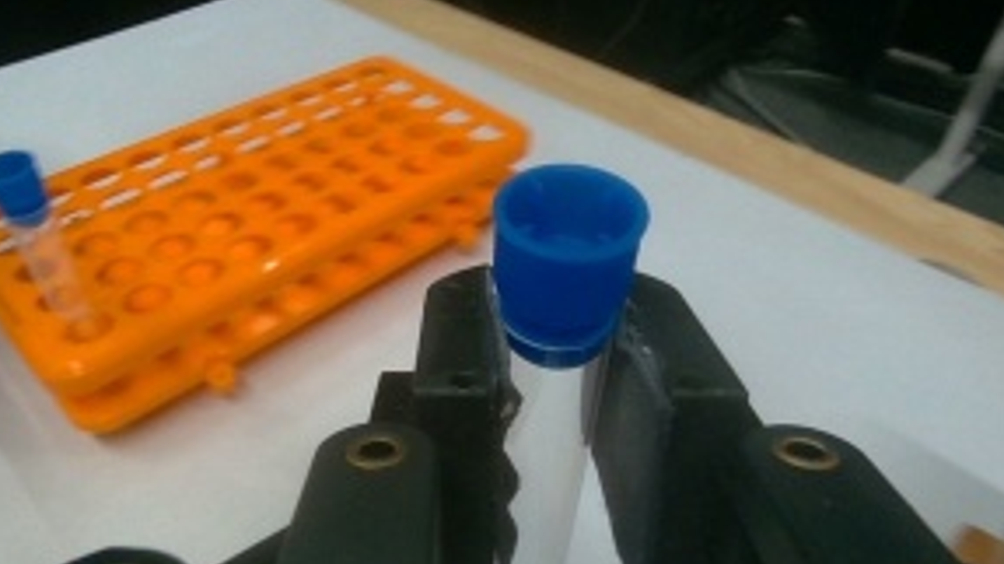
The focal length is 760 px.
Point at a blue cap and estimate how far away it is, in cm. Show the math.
Position in the image: (568, 208)
Endpoints: (570, 166), (570, 366)
Apparent size = 366 - 166 = 200 px
True size ~ 2.1 cm
Distance = focal length * true size / apparent size = 760 * 2.1 / 200 = 8.0 cm
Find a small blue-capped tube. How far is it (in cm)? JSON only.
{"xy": [12, 180], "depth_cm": 22.0}
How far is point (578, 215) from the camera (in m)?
0.08
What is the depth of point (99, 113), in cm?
48.0
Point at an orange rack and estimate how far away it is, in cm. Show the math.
Position in the image: (253, 215)
Endpoints: (7, 333), (527, 135)
Apparent size = sqrt((527 - 7)**2 + (333 - 135)**2) = 556 px
True size ~ 23.7 cm
Distance = focal length * true size / apparent size = 760 * 23.7 / 556 = 32.4 cm
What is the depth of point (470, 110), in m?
0.39
